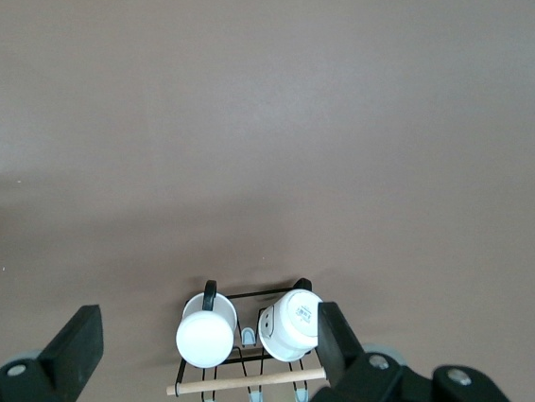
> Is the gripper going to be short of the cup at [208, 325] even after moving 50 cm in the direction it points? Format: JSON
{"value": false}
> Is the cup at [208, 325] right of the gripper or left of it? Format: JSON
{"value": "left"}
